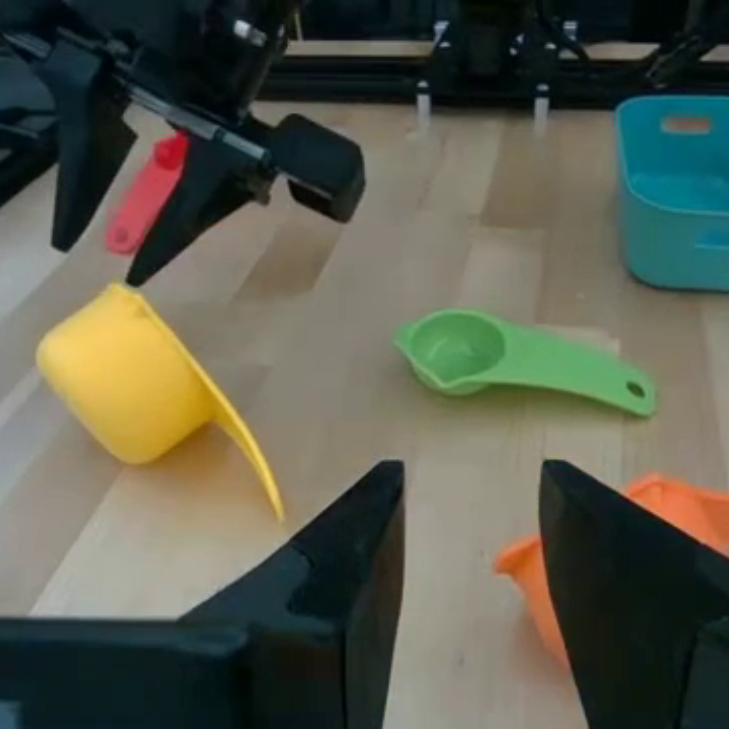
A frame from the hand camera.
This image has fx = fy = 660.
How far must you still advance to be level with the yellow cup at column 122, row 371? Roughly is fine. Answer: around 17 cm
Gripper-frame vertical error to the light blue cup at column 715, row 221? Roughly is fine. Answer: up by 1 cm
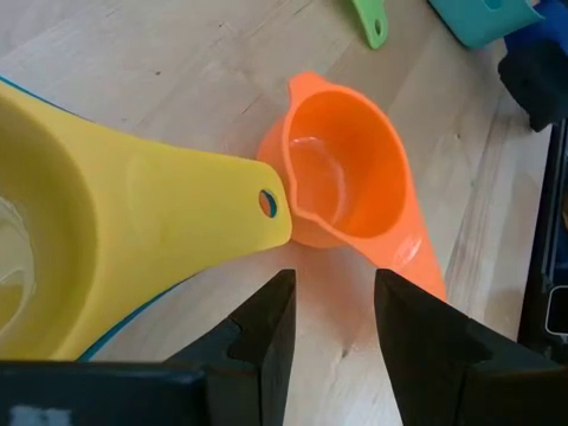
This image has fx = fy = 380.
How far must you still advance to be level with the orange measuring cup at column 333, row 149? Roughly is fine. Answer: around 10 cm
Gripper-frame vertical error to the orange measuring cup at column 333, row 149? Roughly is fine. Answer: up by 2 cm
